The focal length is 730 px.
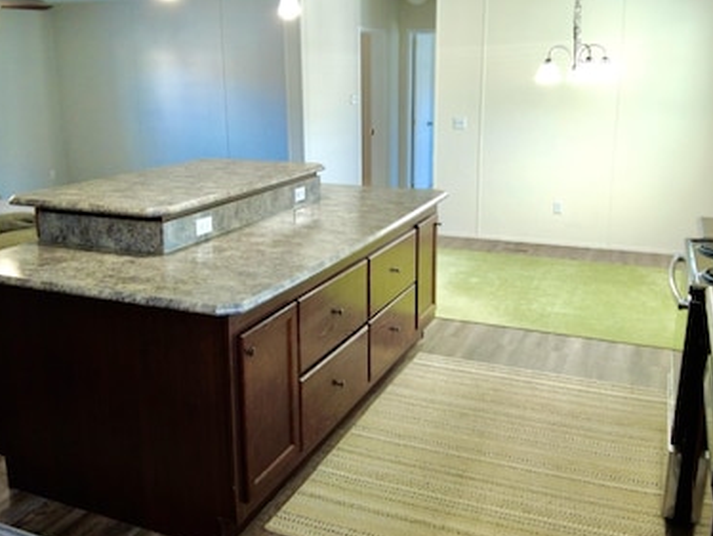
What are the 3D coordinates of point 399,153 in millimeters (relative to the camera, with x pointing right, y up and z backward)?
(534, 1433, -9067)

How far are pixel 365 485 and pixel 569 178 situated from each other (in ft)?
14.5

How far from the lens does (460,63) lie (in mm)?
6684

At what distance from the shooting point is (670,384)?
3.83 metres

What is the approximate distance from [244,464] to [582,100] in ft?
16.4

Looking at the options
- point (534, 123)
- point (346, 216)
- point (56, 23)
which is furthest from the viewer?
point (56, 23)

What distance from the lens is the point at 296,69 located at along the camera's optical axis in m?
6.66

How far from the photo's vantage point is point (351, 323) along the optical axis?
3227mm

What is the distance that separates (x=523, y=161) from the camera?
668 cm

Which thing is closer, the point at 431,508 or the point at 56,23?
the point at 431,508

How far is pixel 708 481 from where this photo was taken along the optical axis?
1.82 meters

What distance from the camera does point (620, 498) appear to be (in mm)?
2826

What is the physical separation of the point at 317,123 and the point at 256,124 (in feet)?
3.06

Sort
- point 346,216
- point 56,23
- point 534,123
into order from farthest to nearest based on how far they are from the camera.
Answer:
point 56,23, point 534,123, point 346,216

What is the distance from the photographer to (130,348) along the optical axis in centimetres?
242

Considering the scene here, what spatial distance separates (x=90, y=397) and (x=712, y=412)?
6.41 feet

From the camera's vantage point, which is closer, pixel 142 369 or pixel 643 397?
pixel 142 369

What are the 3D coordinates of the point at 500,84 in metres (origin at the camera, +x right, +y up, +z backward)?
(1.31, 1.66, -6.57)

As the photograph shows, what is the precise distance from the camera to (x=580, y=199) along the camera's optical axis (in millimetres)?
6579

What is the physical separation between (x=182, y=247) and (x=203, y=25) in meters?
5.54

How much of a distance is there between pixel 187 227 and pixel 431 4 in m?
6.67

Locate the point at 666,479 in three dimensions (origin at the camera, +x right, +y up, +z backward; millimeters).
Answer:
(1186, -808, -2830)

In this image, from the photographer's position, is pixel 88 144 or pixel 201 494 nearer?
pixel 201 494
